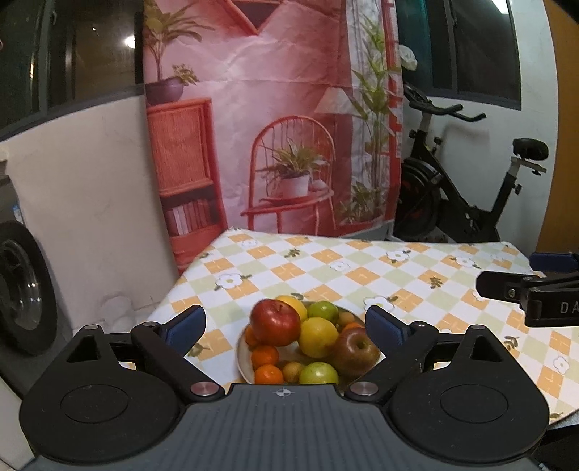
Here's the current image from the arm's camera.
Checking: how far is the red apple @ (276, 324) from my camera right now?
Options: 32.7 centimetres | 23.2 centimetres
32.7 centimetres
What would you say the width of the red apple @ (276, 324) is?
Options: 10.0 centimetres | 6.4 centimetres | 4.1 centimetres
6.4 centimetres
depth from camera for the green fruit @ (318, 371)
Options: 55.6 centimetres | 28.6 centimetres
28.6 centimetres
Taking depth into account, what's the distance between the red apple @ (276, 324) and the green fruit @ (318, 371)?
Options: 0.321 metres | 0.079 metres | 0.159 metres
0.079 metres
